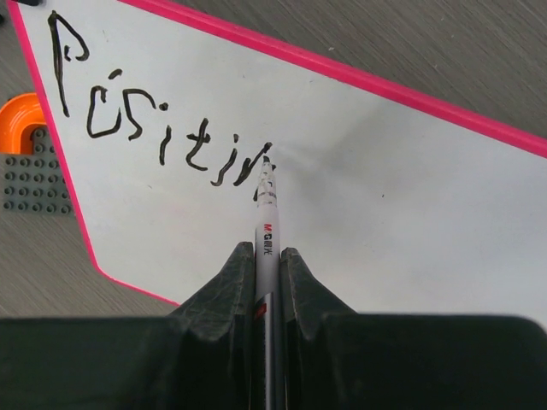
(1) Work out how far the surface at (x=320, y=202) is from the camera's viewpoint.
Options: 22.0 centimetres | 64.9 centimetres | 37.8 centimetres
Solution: 22.0 centimetres
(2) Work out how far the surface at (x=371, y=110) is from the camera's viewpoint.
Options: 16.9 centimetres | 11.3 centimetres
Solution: 16.9 centimetres
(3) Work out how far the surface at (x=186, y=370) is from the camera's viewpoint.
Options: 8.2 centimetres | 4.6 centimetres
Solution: 4.6 centimetres
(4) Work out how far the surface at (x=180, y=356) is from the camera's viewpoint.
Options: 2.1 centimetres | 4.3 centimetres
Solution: 4.3 centimetres
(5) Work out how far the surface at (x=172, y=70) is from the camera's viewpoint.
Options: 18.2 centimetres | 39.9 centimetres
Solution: 18.2 centimetres
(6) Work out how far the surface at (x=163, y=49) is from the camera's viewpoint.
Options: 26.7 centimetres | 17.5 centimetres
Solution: 17.5 centimetres
